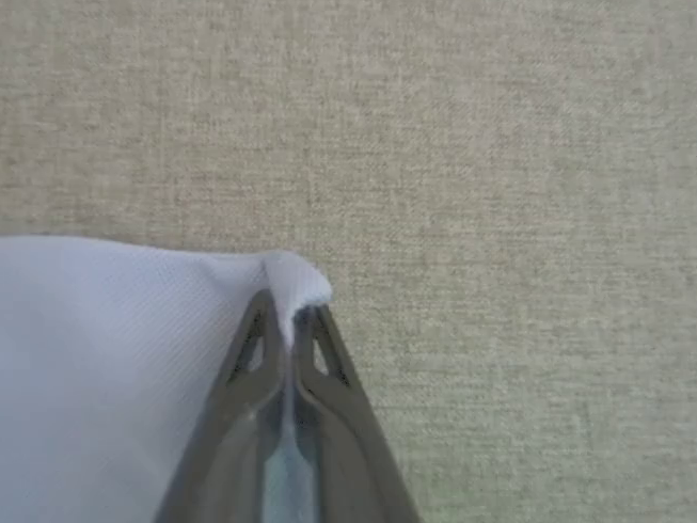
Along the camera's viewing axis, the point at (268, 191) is 112 mm out.
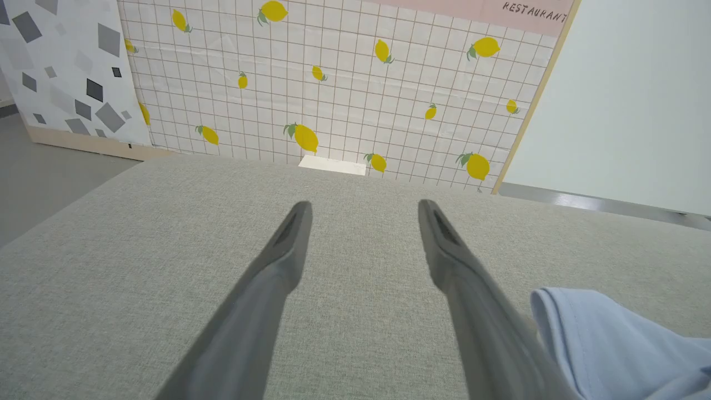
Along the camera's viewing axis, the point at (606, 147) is 1003 mm out.
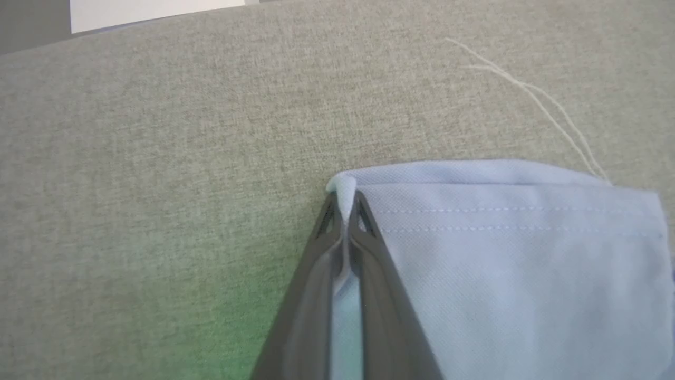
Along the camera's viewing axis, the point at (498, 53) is 128 mm out.
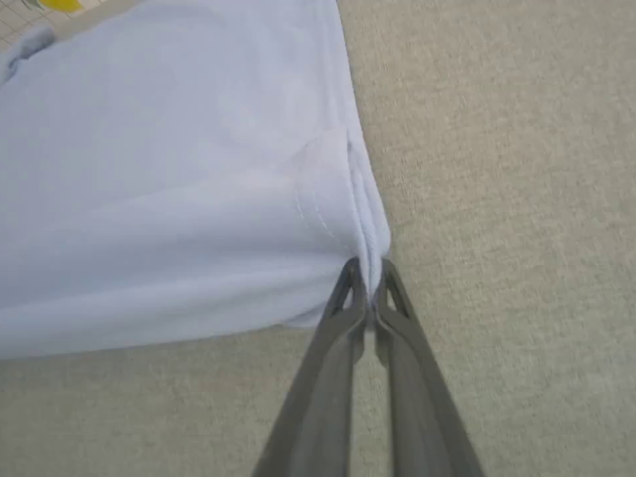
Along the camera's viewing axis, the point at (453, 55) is 173 mm out.
